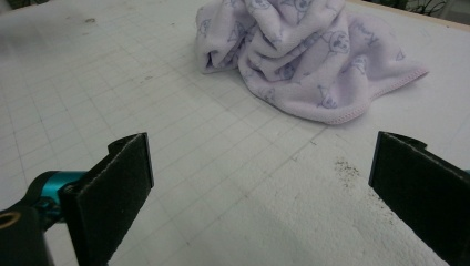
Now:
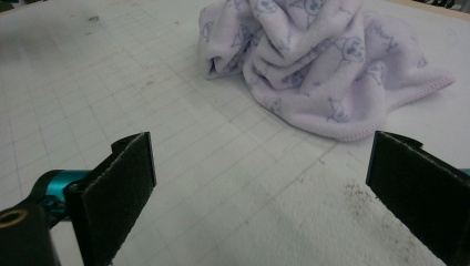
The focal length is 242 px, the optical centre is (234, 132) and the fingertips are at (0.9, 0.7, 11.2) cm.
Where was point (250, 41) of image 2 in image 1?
[245, 37]
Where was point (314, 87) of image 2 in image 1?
[304, 76]
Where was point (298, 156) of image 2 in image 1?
[292, 139]
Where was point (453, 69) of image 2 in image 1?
[428, 61]
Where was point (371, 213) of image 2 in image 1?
[359, 185]
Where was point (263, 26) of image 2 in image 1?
[257, 21]
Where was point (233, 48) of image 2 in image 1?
[229, 42]
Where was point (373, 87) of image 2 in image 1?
[357, 76]
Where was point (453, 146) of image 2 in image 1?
[430, 128]
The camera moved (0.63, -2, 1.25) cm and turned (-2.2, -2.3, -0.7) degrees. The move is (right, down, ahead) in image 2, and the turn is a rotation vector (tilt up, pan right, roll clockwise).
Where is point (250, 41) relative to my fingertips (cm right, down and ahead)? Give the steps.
Same point in image 1: (245, 37)
Lens distortion: small
With the camera's turn undone = (245, 37) rotated by (2.2, 2.3, 0.7) degrees = (256, 26)
Disparity in y = 26 − 41 = -15 px
Pixels from centre = 26 − 132 = -106 px
Depth = (focal length × move down − pixels from centre × move ahead) / disparity = (242 × (-2) − (-106) × 1.25) / (-15) = (-484 − (-132.5)) / (-15) = -351.5 / (-15) = 23.4 cm
Right of the camera = (x − centre x) × depth / focal length = (250 − 234) × 23.4 / 242 = 1.5 cm
Down from the camera = (y − centre y) × depth / focal length = (41 − 132) × 23.4 / 242 = -8.8 cm
Offset = (right, down, depth) − fingertips = (1.5, -8.8, 23.4) − (0.9, 0.7, 11.2) = (0.6, -9.5, 12.2) cm
Between the fingers? no
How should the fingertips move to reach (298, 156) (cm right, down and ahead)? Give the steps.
Same point in image 1: (292, 139)
Lens distortion: small
With the camera's turn undone = (292, 139) rotated by (2.2, 2.3, 0.7) degrees = (302, 131)
Disparity in y = 131 − 156 = -25 px
Pixels from centre = 131 − 132 = -1 px
Depth = (focal length × move down − pixels from centre × move ahead) / disparity = (242 × (-2) − (-1) × 1.25) / (-25) = (-484 − (-1.25)) / (-25) = -482.75 / (-25) = 19.3 cm
Right of the camera = (x − centre x) × depth / focal length = (298 − 234) × 19.3 / 242 = 5.1 cm
Down from the camera = (y − centre y) × depth / focal length = (156 − 132) × 19.3 / 242 = 1.9 cm
Offset = (right, down, depth) − fingertips = (5.1, 1.9, 19.3) − (0.9, 0.7, 11.2) = (4.2, 1.2, 8.1) cm
Between the fingers? no
